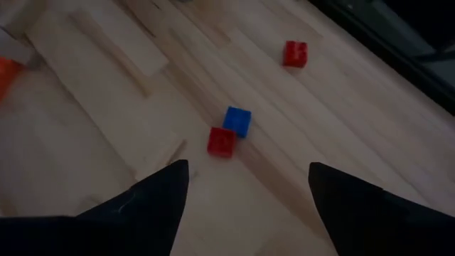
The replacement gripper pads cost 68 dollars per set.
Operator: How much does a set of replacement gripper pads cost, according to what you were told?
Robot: A set of replacement gripper pads costs 68 dollars.
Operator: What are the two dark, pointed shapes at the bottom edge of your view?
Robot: They appear to be the fingers of your gripper.
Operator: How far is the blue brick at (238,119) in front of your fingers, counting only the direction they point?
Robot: Approximately 7 inches
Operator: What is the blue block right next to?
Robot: A red block
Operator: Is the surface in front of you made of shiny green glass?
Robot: No, the surface looks like pale wood with a striped grain.
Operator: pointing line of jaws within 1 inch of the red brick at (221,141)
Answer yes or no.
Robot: No
